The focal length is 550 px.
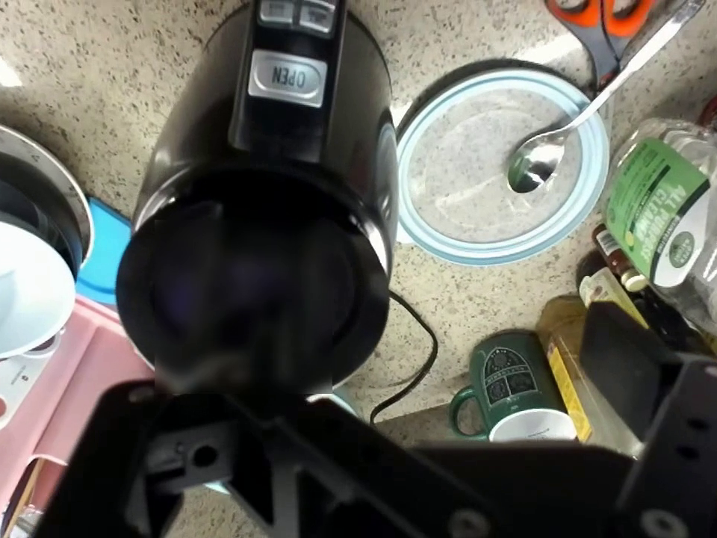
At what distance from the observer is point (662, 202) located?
0.42 m

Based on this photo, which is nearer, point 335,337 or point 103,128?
point 335,337

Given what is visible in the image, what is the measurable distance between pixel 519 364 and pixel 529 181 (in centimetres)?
20.1

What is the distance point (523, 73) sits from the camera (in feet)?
1.42

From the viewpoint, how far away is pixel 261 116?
0.23 meters

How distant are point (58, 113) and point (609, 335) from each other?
458mm

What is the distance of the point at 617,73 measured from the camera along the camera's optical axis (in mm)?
435

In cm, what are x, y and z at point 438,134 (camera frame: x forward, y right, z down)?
(46.9, 6.8, -11.5)

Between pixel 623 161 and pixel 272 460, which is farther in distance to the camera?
pixel 623 161

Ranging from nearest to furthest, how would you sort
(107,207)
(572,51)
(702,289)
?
(702,289), (572,51), (107,207)

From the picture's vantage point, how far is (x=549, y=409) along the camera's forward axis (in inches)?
21.02

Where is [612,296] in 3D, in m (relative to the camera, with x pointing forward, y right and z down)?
(0.500, 0.227, 0.025)

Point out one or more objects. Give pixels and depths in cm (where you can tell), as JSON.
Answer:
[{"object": "lid", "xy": [258, 299], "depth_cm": 21.5}, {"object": "power cord", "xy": [434, 351]}, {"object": "green mug", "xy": [517, 381], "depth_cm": 56.0}]

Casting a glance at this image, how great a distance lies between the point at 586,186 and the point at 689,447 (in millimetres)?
445

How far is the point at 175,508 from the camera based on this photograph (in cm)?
11.2

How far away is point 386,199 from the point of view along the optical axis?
27.7 centimetres

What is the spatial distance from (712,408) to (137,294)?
0.20 m

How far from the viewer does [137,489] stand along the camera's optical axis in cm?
8.3
